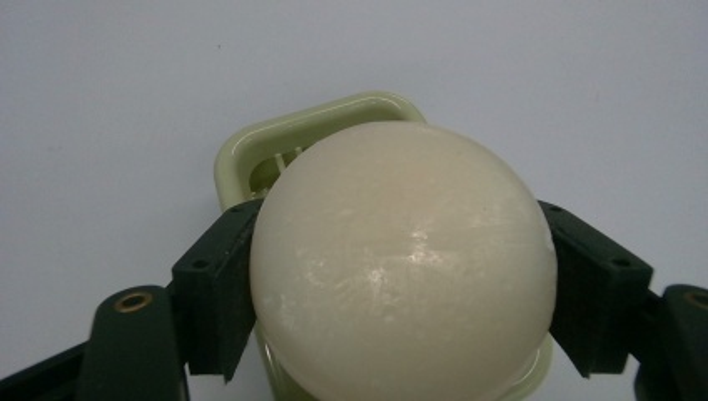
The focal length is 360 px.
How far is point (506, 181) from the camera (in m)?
0.075
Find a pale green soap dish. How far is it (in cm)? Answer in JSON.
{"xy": [256, 154], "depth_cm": 14.4}
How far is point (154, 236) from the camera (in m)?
0.154
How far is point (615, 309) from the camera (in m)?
0.067
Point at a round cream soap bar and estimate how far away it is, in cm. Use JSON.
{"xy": [404, 254], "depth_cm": 6.5}
